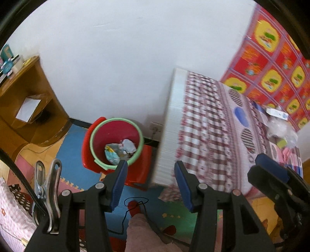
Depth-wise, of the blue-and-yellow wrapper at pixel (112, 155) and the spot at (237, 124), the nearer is the spot at (237, 124).
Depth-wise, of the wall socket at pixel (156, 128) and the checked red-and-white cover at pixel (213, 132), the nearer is the checked red-and-white cover.
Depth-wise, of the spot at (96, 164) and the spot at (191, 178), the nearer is the spot at (191, 178).
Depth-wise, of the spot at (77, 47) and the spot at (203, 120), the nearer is the spot at (203, 120).
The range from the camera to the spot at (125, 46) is 350 millimetres.
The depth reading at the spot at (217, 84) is 364 millimetres.
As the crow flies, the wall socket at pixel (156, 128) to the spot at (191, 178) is 698 millimetres.
